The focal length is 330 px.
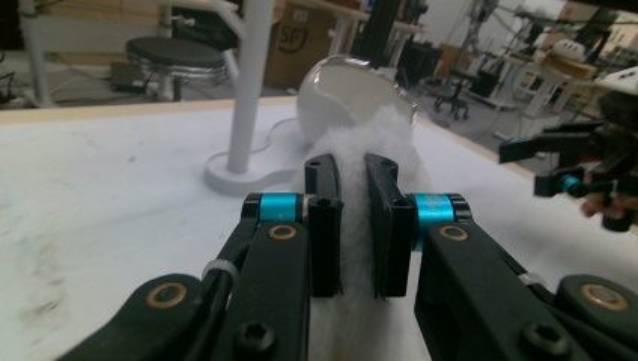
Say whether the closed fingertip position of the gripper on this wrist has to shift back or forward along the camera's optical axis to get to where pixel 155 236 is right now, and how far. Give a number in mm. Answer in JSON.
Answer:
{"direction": "forward", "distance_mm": 122}

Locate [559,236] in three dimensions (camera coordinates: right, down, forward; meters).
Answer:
(0.293, 0.069, 0.395)

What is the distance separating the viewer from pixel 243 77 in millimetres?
269

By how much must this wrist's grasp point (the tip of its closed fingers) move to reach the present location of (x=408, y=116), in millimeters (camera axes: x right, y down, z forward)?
(93, -81, 262)

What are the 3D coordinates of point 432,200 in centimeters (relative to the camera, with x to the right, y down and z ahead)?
(3.0, 0.5, 8.7)

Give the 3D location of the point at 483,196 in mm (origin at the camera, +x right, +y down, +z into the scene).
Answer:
(223, 21, 440)

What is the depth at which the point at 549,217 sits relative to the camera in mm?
436

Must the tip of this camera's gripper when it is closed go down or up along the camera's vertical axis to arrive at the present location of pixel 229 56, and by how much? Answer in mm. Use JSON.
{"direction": "up", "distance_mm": 122}

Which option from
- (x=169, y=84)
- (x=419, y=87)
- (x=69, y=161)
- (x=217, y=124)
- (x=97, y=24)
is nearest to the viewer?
(x=69, y=161)

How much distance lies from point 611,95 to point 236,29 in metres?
0.330

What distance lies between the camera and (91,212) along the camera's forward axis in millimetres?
239

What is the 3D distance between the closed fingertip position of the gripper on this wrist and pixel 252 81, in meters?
0.193

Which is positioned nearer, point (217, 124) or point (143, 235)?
point (143, 235)

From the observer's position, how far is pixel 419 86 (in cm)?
395.5

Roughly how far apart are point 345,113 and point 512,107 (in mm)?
4448

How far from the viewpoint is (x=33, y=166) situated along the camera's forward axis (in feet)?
0.871

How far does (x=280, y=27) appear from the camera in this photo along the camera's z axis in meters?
2.508

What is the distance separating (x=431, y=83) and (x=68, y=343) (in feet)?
14.129

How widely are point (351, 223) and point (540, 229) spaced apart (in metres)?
0.407

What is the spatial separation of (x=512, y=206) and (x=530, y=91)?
4263mm

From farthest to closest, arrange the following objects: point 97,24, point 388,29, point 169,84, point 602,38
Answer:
1. point 602,38
2. point 169,84
3. point 97,24
4. point 388,29

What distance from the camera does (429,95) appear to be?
3849mm

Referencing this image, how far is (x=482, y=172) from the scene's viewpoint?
1.695 ft

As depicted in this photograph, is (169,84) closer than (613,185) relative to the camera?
No

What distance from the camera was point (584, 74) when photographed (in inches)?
91.98

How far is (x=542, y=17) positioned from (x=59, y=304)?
4.077 metres

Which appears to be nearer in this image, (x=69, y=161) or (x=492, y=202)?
(x=69, y=161)
